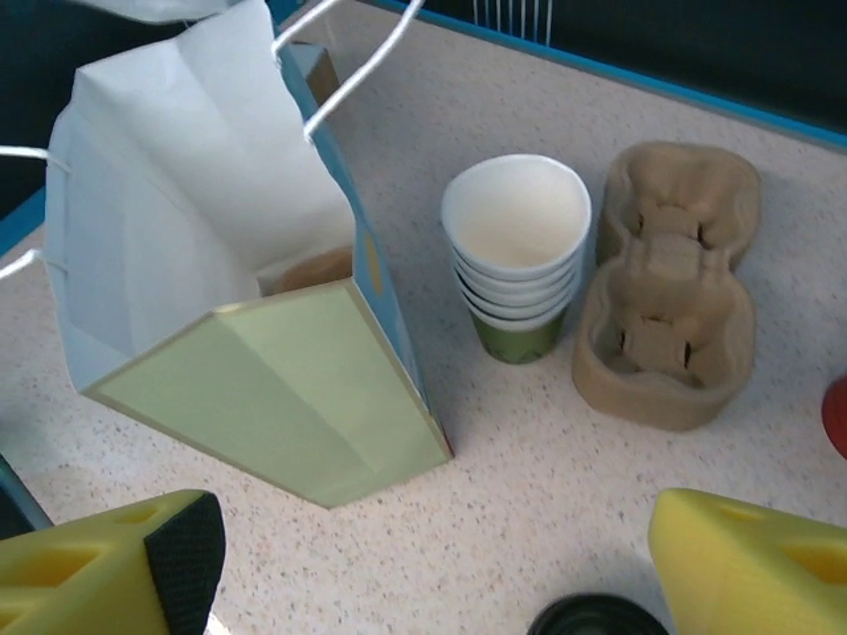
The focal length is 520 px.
By how much, and which way, is the brown cardboard cup holder @ <668, 298> off to the side of the gripper?
Answer:
Measured sideways from the fingers, the position of the brown cardboard cup holder @ <668, 298> is 0.169 m to the right.
Would a 0.2 m advance of the TCP along its approach vector fall short of the brown cardboard cup holder @ <668, 298>? Return a boolean.
Answer:
true
